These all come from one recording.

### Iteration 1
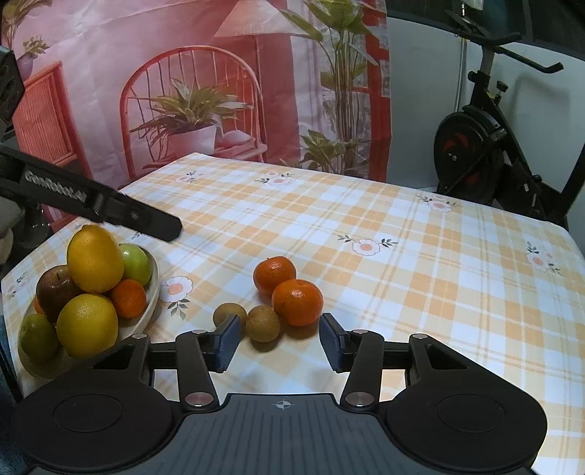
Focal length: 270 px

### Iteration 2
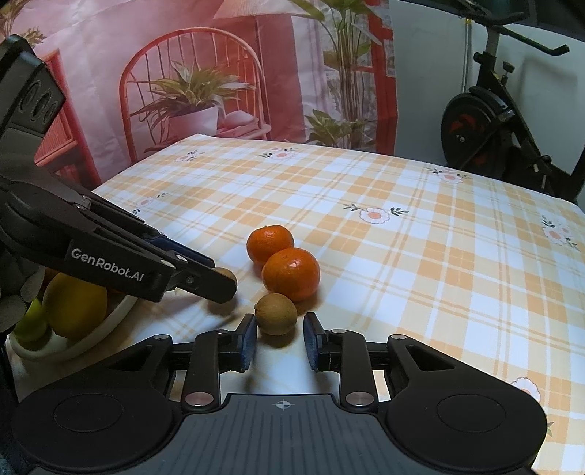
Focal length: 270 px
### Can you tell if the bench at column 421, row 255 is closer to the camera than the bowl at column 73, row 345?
no

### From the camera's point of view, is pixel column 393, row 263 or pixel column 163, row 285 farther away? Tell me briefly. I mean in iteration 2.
It's pixel column 393, row 263.

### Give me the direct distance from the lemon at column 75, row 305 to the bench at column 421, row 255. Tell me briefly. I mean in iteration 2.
Straight line: 28.0 centimeters.

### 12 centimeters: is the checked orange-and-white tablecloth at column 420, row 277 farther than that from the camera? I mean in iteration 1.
yes

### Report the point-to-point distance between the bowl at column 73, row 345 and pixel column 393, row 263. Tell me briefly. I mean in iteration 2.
26.1 centimeters

